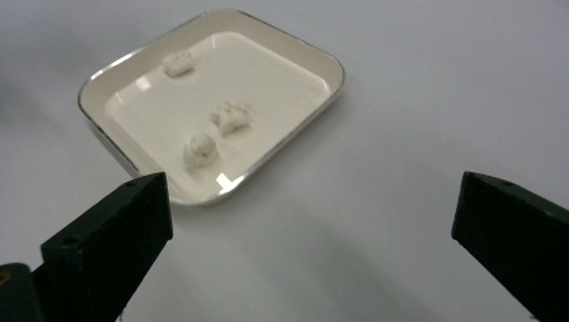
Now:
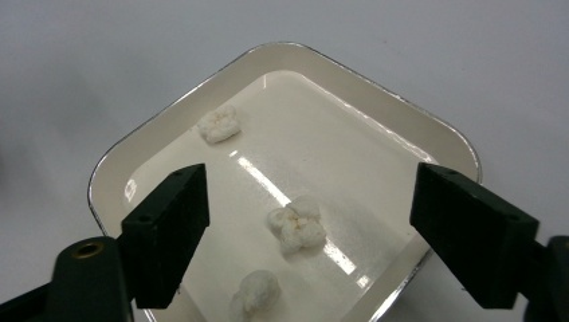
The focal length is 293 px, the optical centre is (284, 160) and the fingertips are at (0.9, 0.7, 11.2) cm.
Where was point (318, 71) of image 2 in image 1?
[251, 30]
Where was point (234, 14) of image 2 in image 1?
out of view
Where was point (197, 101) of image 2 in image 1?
[161, 50]
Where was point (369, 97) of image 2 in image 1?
[282, 43]
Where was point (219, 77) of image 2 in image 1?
[178, 31]
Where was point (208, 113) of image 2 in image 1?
[170, 55]
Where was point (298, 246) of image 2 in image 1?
[231, 124]
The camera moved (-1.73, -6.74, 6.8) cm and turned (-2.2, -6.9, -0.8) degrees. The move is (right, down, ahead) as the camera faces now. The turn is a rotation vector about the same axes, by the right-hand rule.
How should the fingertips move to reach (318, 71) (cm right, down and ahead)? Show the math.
Same point in image 1: (251, 30)
Lens distortion: small
With the camera's turn undone = (251, 30) rotated by (2.2, 6.9, 0.8) degrees = (288, 17)
Shift in y = 17 − 71 = -54 px
Pixels from centre = 17 − 160 = -143 px
Depth = (focal length × move down − pixels from centre × move ahead) / shift = (293 × (-6.74) − (-143) × 6.8) / (-54) = (-1974.82 − (-972.4)) / (-54) = -1002.42 / (-54) = 18.6 cm
Right of the camera = (x − centre x) × depth / focal length = (318 − 284) × 18.6 / 293 = 2.2 cm
Down from the camera = (y − centre y) × depth / focal length = (71 − 160) × 18.6 / 293 = -5.6 cm
Offset = (right, down, depth) − fingertips = (2.2, -5.6, 18.6) − (0.9, 0.7, 11.2) = (1.3, -6.3, 7.4) cm
If I closed now, would that point be between the fingertips? no
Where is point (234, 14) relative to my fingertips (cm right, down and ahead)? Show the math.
Same point in image 1: out of view, so can't triangulate
Depth ≈ 24.9 cm
Right of the camera ≈ -4.3 cm
Down from the camera ≈ -12.6 cm
Offset = (right, down, depth) − fingertips = (-4.3, -12.6, 24.9) − (0.9, 0.7, 11.2) = (-5.2, -13.3, 13.7) cm
If I closed now, would that point be between the fingertips? no
